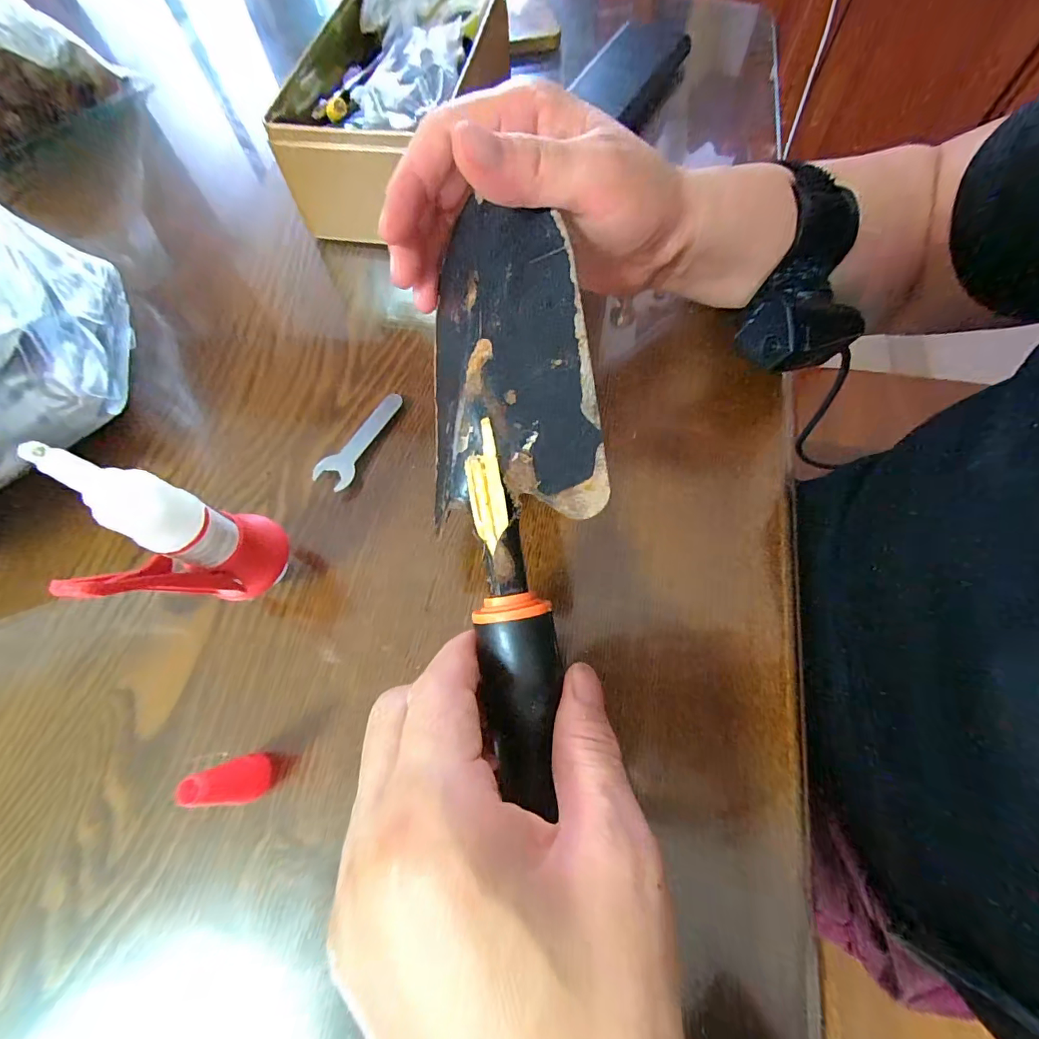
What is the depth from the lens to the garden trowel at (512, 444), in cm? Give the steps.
Edge pixels: (528, 209), (524, 809)
True span parallel to the image plane ≈ 22.2 cm
Span in the image = √((528 − 524)² + (809 − 209)²) = 600 px
Focal length ≈ 460 px
Depth = focal length × true span / span in the image = 460 × 22.2 / 600 = 17.0 cm
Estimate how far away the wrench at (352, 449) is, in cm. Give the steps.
Edge pixels: (314, 481), (400, 395)
True span parallel to the image plane ≈ 7.1 cm
Span in the image = √((400 − 314)² + (481 − 395)²) = 122 px
Depth = focal length × true span / span in the image = 460 × 7.1 / 122 = 26.8 cm
